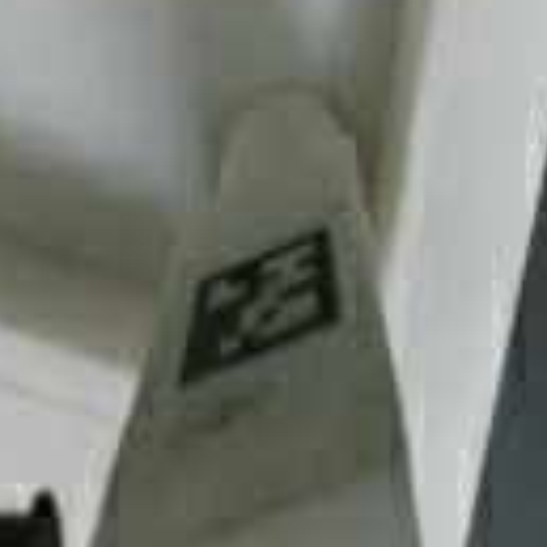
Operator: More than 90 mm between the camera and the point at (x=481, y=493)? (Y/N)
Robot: Y.
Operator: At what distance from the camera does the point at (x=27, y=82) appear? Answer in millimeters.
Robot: Approx. 150 mm.
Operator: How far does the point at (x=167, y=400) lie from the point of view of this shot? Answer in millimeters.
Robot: Approx. 80 mm.
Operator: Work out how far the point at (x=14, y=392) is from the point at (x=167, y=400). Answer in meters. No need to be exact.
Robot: Approx. 0.07 m.
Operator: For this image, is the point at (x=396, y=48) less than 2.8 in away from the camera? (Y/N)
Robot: N.
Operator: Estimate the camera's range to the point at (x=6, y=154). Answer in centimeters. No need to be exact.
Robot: Approx. 15 cm.
